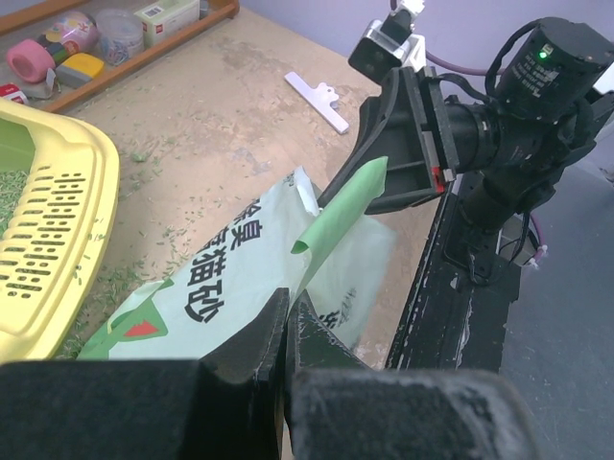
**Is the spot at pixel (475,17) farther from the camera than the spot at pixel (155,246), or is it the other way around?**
spot at pixel (475,17)

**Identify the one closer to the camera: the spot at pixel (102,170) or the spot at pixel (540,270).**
spot at pixel (102,170)

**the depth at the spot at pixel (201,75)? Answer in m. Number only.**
0.59

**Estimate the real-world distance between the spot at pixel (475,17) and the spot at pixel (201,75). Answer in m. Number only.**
0.46

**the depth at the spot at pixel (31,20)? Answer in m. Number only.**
0.54

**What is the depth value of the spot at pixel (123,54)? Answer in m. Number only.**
0.53

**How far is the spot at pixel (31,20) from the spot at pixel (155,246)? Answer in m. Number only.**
0.42

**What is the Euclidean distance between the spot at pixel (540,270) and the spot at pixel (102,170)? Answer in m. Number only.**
0.56

